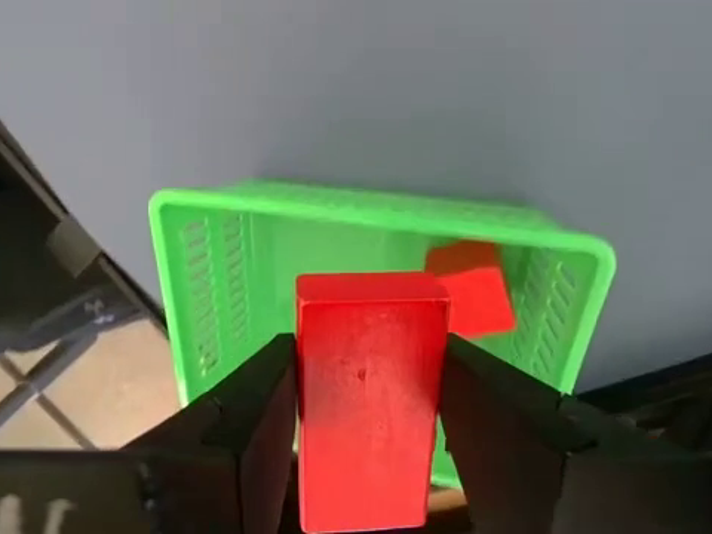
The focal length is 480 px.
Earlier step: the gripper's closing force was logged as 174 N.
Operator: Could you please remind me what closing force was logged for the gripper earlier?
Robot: The logged closing force was 174 N.
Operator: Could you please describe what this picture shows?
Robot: A gripper with dark fingers holds a red block above a light green basket on a grey surface, with another red object inside the basket.
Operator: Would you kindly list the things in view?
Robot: Green basket, two red blocks, dark gripper fingers, grey surface, tiled floor
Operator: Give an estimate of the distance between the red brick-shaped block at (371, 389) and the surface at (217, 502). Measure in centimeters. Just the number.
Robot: 5.0
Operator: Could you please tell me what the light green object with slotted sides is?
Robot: A plastic basket
